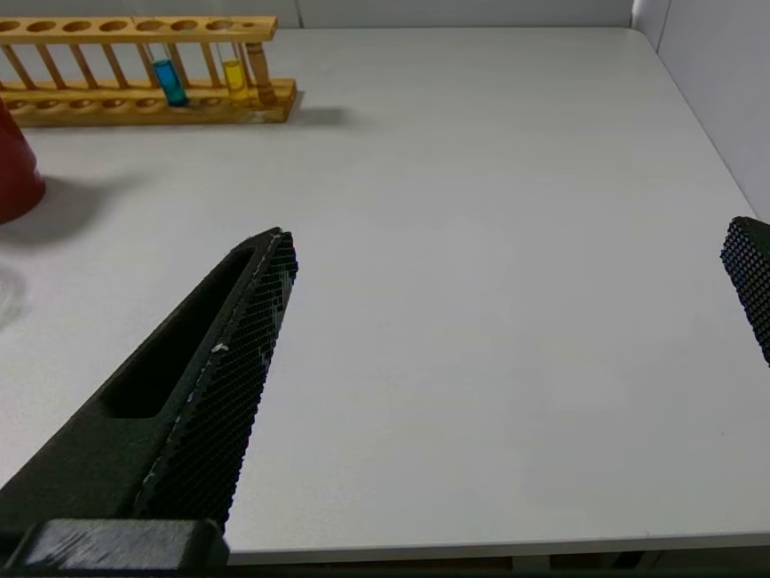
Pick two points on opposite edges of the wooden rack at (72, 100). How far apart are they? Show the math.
Actual size ≈ 9.4 cm
Opposite edges: (94, 17), (94, 125)
Size in pixels = 125 - 17 = 108 px
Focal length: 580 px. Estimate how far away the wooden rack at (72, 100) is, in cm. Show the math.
Depth = focal length · actual size / size in pixels = 580 · 9.4 / 108 = 50.5 cm
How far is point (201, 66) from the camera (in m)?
0.62
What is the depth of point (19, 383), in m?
0.33
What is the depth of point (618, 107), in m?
0.58
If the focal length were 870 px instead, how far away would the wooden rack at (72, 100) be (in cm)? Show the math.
Depth = focal length · actual size / size in pixels = 870 · 9.4 / 108 = 75.7 cm
